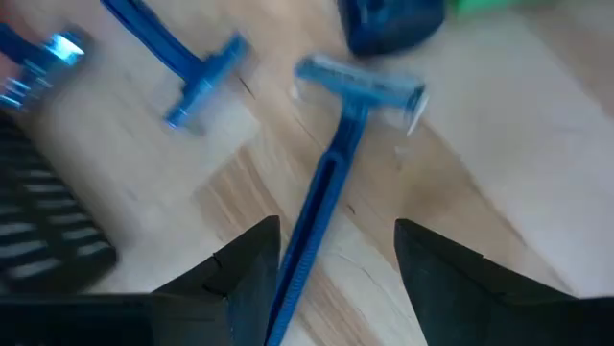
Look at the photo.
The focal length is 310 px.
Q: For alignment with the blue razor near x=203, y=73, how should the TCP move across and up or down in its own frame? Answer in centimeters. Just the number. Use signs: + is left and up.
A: (4.7, 5.2)
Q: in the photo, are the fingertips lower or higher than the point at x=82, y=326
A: higher
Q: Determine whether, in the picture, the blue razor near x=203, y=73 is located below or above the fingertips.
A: above
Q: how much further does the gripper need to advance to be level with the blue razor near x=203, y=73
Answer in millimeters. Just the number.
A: 17
